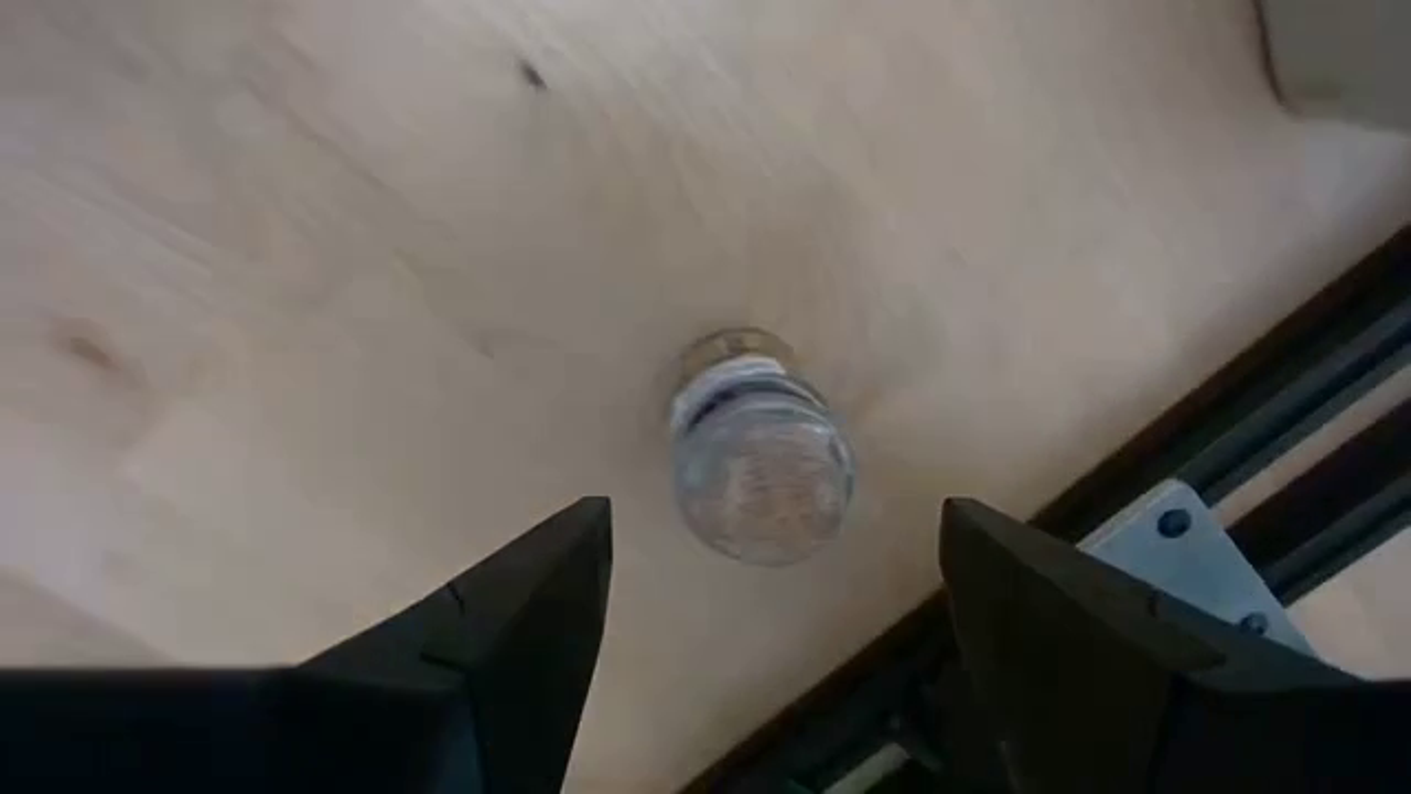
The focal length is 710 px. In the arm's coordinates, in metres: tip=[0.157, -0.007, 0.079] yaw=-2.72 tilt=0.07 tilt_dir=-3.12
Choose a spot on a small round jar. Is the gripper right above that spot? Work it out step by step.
Small round jar: at (759, 451)
Where the gripper would land: (744, 406)
Error right in the image ~ 0.003 m
Error up in the image ~ -0.007 m
Image right, in the arm's axes = (cos(yaw), sin(yaw)) = (cos(-2.72), sin(-2.72)) = (-0.912, -0.409)
Image up, in the arm's axes = (-sin(yaw), cos(yaw)) = (0.409, -0.912)
Move = error right * image right + error up * image up = 0.003 * (-0.912, -0.409) + (-0.007) * (0.409, -0.912) = (-0.006, 0.005) m
Goal = tip + move = (0.157, -0.007) + (-0.006, 0.005) = (0.151, -0.002) m
Length of the move = sqrt((-0.006)**2 + 0.005**2) = 0.008 m
Lined up (within 0.02 m)? 0.008 < 0.02, so yes
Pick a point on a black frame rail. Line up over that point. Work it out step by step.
Black frame rail: at (1235, 420)
Where the gripper would land: (744, 406)
Error right in the image ~ 0.144 m
Error up in the image ~ -0.022 m
Image right, in the arm's axes = (cos(yaw), sin(yaw)) = (cos(-2.72), sin(-2.72)) = (-0.912, -0.409)
Image up, in the arm's axes = (-sin(yaw), cos(yaw)) = (0.409, -0.912)
Move = error right * image right + error up * image up = 0.144 * (-0.912, -0.409) + (-0.022) * (0.409, -0.912) = (-0.140, -0.039) m
Goal = tip + move = (0.157, -0.007) + (-0.140, -0.039) = (0.017, -0.046) m
Length of the move = sqrt((-0.140)**2 + (-0.039)**2) = 0.145 m
Lined up already (within 0.02 m)? 0.145 >= 0.02, so no
